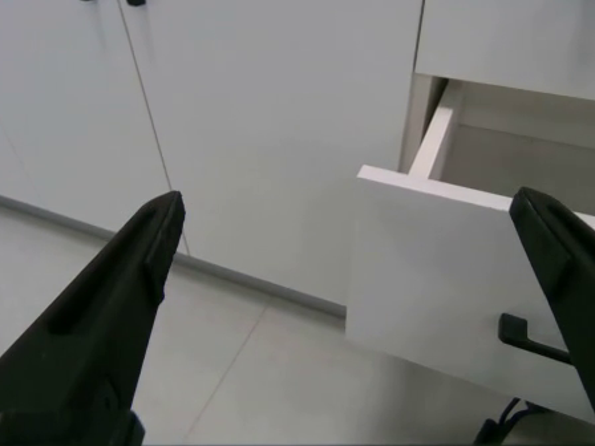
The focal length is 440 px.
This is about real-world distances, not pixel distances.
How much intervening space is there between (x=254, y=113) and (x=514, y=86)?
31.4cm

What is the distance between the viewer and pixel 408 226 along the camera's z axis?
341 millimetres

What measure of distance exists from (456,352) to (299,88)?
34.8cm

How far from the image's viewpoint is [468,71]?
0.439m

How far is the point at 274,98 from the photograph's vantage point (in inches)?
21.71

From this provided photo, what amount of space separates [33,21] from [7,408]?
2.429 feet

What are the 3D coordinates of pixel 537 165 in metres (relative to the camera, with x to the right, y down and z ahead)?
(0.353, -0.085, 0.616)

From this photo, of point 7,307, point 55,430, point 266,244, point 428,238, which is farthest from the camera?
point 7,307

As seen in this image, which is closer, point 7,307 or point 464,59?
point 464,59

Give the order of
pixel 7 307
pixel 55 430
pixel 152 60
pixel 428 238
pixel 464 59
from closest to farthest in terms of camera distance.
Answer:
pixel 55 430
pixel 428 238
pixel 464 59
pixel 152 60
pixel 7 307

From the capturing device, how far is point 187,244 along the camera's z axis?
2.667 feet

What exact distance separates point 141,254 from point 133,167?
2.270ft

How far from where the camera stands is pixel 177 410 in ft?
2.391

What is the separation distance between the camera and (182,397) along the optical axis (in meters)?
0.743

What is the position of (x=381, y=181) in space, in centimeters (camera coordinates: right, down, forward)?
(6.5, -3.2, 32.8)

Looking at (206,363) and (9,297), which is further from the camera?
(9,297)

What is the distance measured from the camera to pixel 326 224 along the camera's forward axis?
0.640 m

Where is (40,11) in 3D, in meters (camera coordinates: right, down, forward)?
(-0.359, -0.297, 0.627)

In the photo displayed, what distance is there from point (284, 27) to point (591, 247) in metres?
0.460

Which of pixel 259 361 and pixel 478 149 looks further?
pixel 259 361

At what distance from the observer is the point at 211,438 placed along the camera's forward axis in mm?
699

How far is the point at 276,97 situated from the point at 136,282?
48.3 cm

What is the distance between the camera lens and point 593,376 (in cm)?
9.0
